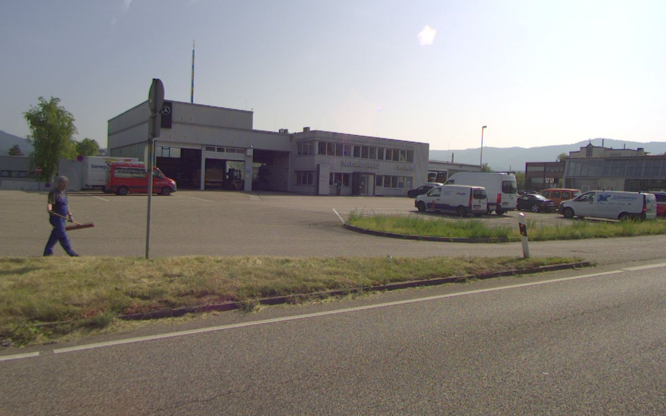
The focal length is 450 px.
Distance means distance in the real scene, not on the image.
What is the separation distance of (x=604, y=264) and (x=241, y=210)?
15.6 m

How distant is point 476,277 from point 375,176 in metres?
51.2

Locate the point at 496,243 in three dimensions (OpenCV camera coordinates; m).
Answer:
(5.20, 1.07, 14.62)

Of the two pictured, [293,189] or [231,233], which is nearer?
[231,233]

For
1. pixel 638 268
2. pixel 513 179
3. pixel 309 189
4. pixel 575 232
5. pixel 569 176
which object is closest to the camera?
pixel 638 268

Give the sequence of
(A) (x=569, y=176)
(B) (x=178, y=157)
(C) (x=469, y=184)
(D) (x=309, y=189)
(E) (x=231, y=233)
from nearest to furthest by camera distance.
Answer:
(E) (x=231, y=233) < (C) (x=469, y=184) < (D) (x=309, y=189) < (B) (x=178, y=157) < (A) (x=569, y=176)

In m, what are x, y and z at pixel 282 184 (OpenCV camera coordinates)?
(-6.04, -2.66, 52.37)

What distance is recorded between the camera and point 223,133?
150ft

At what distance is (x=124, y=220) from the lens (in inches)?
596

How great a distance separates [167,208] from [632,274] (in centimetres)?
1836

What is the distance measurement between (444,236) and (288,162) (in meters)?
37.1

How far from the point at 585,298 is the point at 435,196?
845 inches

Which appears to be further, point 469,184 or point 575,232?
point 469,184

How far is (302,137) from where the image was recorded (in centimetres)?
4814

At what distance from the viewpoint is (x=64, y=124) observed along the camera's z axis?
72174 mm

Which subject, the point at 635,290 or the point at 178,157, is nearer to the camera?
the point at 635,290

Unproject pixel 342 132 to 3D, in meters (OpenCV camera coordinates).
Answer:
(0.92, -8.06, 49.12)

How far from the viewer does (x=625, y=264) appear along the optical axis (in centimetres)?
1057

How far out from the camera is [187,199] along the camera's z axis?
27507mm

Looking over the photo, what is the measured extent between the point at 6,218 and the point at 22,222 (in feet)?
5.08

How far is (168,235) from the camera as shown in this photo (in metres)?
12.2

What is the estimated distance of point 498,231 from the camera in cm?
1656

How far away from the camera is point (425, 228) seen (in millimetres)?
16310
